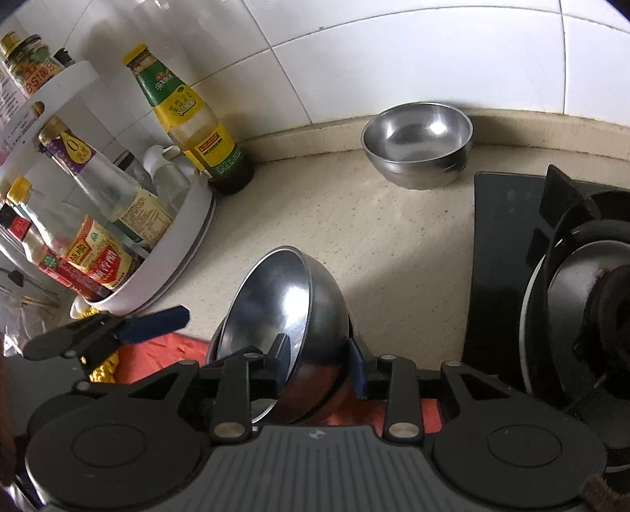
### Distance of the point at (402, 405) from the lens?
~6 centimetres

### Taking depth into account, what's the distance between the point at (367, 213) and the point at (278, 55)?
~22 centimetres

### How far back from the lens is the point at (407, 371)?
~8 centimetres

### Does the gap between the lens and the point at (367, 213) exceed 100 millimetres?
yes

